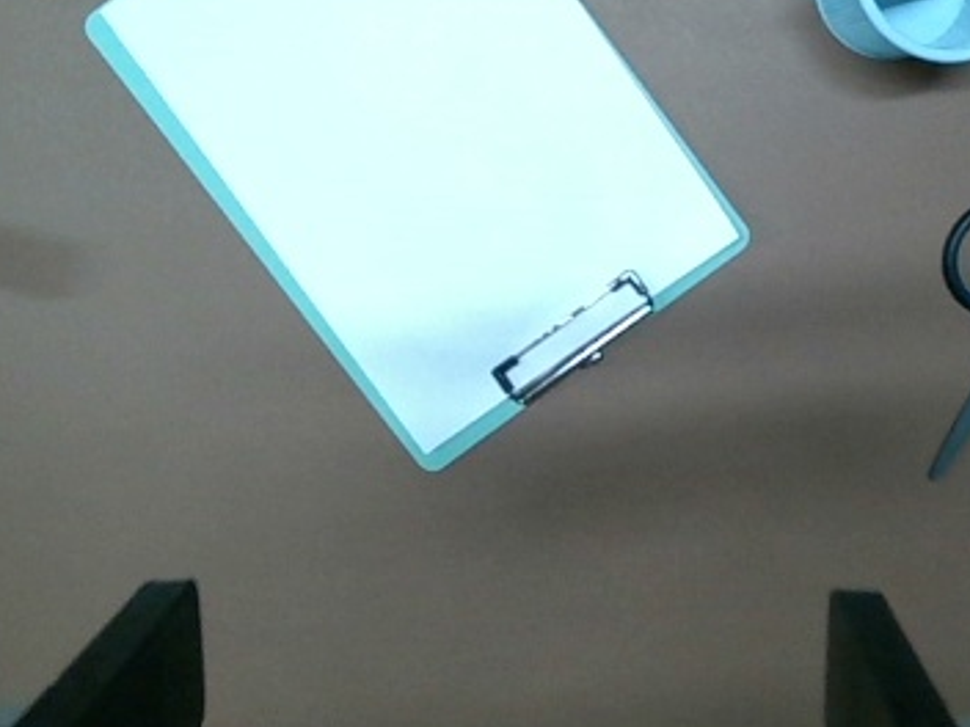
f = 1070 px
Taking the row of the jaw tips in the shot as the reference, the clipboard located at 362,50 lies above it.
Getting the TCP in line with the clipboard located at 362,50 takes 10.8 cm to the left and 10.6 cm up.
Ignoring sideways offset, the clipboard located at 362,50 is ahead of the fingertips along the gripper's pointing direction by 41.9 cm.
